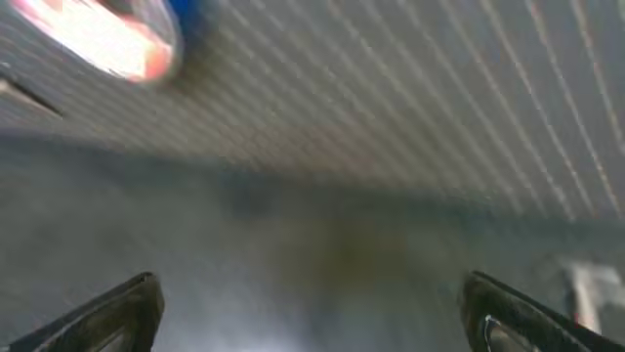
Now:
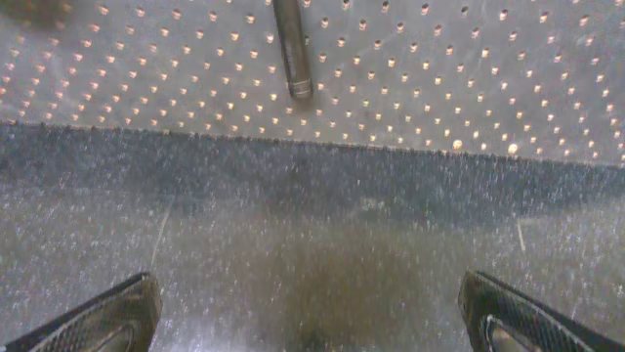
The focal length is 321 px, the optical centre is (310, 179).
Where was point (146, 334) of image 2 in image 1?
on the gripper
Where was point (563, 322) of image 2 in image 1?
on the gripper
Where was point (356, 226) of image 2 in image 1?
[432, 301]
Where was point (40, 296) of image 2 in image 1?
[180, 330]
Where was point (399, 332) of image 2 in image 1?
out of view
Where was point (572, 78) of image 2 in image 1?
out of view
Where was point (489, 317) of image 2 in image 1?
on the gripper
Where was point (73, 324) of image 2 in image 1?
on the gripper
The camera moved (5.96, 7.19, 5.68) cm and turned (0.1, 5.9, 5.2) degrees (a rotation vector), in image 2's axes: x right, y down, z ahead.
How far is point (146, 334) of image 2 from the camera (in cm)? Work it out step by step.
Match in image 1: it moves with the camera, so can't triangulate
Depth ≈ 9.0 cm
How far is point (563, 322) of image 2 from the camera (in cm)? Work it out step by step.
Match in image 1: it moves with the camera, so can't triangulate
Depth ≈ 6.8 cm
